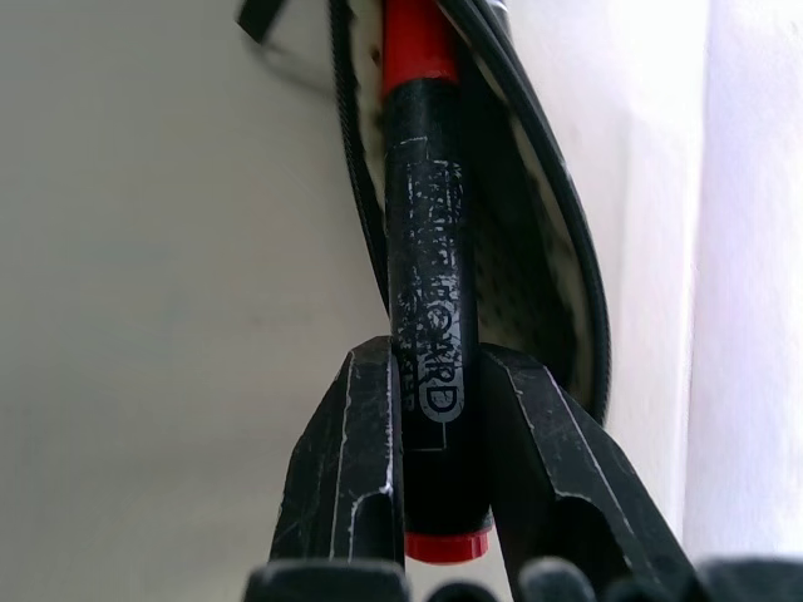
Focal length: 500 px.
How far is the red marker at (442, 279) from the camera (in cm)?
9.9
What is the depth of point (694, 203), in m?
0.270
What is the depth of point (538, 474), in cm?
6.1
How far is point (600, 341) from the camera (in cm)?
10.9
